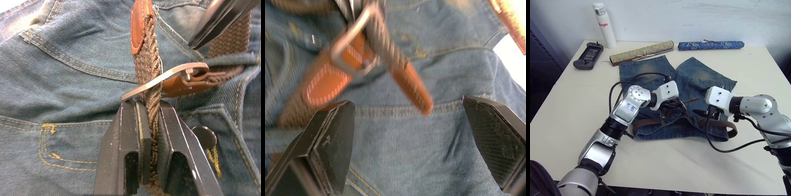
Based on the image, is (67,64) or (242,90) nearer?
(242,90)

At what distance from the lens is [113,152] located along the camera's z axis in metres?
0.058

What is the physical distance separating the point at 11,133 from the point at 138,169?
0.150m

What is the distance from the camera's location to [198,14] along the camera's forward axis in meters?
0.198

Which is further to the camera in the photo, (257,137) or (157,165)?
(257,137)

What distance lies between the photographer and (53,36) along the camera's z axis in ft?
0.597

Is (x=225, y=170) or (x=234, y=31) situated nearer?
(x=225, y=170)

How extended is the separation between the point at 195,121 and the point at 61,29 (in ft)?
0.579

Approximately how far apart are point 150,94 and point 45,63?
15.1 centimetres

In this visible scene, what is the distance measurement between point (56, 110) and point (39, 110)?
0.017m

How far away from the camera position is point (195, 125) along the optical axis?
0.109m

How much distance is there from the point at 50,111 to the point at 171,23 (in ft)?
0.584

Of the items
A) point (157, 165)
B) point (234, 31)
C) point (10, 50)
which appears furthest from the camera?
point (10, 50)

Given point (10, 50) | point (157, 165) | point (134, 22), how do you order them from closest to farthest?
point (157, 165)
point (134, 22)
point (10, 50)

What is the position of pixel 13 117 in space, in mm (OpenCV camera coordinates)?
(-113, 20, 156)

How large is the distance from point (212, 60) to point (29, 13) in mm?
307

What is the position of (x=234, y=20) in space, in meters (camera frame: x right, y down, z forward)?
(0.067, -0.048, 0.101)

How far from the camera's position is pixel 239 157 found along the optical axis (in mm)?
91

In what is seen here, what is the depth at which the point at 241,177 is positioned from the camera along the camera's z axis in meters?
0.091

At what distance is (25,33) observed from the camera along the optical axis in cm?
17.2

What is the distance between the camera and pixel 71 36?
0.639 feet

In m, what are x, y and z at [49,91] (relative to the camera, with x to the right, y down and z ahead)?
(-0.085, -0.006, 0.170)

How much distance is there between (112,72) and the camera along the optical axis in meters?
0.184
